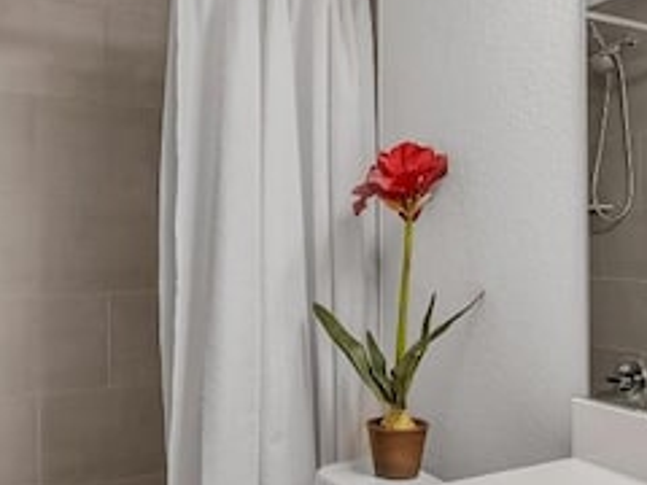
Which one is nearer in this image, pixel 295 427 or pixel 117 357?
pixel 295 427

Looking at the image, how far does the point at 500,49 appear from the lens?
1.37m

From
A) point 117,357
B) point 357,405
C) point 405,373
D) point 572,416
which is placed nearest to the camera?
point 572,416

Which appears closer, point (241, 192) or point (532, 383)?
point (532, 383)

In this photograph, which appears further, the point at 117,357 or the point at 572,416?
the point at 117,357

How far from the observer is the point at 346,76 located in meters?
1.75

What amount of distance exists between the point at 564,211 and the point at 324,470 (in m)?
0.75

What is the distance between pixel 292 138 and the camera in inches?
65.3

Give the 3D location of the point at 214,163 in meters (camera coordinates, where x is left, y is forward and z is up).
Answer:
(0.23, 1.63, 0.18)

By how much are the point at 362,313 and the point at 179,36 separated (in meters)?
0.76

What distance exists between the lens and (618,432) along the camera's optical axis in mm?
1087

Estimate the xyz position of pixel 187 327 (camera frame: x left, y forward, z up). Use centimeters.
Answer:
(29, 166, -19)

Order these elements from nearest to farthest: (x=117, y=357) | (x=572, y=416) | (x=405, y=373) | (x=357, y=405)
(x=572, y=416) → (x=405, y=373) → (x=357, y=405) → (x=117, y=357)

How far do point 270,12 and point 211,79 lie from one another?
203 millimetres

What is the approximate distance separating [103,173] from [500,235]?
4.42ft

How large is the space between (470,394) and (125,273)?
124 centimetres

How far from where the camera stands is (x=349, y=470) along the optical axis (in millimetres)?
1544

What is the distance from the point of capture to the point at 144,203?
2.31 m

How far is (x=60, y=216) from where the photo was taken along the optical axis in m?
2.22

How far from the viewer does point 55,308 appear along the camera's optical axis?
86.8 inches

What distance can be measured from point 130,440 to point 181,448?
70 centimetres

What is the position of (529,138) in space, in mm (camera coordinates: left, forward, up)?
(-378, 1300, 189)

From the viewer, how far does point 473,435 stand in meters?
1.45
